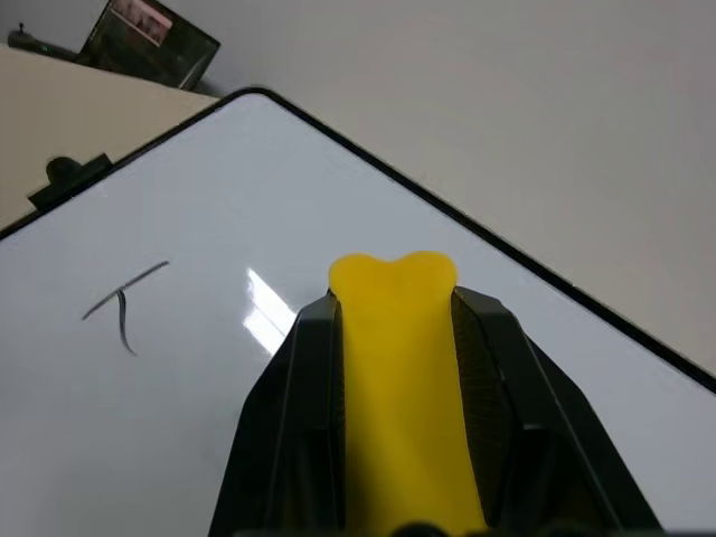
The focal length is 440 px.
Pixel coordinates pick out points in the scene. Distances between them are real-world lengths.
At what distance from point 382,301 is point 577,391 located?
4.6cm

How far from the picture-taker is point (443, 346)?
9.6 centimetres

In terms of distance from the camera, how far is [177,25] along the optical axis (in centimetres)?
67.6

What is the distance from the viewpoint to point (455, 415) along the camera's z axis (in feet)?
0.29

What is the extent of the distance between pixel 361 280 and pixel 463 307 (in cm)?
2.6

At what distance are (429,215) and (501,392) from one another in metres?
0.10

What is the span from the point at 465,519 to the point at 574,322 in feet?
0.25

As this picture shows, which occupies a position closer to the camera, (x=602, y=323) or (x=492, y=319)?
(x=492, y=319)

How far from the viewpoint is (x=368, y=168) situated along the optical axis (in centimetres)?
17.3

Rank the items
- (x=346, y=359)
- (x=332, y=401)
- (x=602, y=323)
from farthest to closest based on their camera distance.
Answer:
1. (x=602, y=323)
2. (x=346, y=359)
3. (x=332, y=401)

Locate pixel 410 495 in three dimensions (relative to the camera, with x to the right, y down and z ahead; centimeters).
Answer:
(1.1, 4.2, 8.1)

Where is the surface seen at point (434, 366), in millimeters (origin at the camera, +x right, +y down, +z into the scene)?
(17, 21, 93)

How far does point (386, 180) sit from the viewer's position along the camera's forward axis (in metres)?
0.17

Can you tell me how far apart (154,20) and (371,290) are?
763 mm

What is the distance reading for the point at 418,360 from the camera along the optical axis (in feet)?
0.31

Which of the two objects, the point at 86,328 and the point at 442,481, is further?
the point at 86,328

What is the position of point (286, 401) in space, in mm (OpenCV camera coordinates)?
(-10, 20, 65)

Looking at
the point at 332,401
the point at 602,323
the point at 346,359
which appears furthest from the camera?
the point at 602,323

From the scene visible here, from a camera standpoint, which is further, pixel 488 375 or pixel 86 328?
pixel 86 328

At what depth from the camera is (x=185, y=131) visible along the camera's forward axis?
0.19 m

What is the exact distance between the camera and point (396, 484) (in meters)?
0.08

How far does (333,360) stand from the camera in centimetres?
7.4
